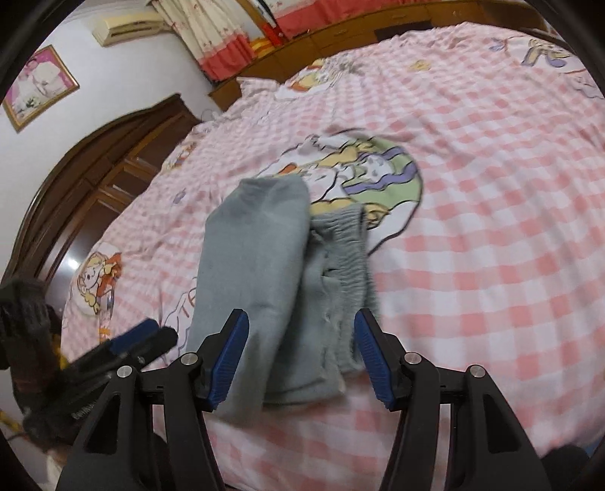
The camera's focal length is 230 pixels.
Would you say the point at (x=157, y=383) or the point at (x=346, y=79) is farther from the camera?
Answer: point at (x=346, y=79)
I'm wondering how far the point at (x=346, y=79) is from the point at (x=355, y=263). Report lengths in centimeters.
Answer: 52.4
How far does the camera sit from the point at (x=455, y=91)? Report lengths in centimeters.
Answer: 23.6
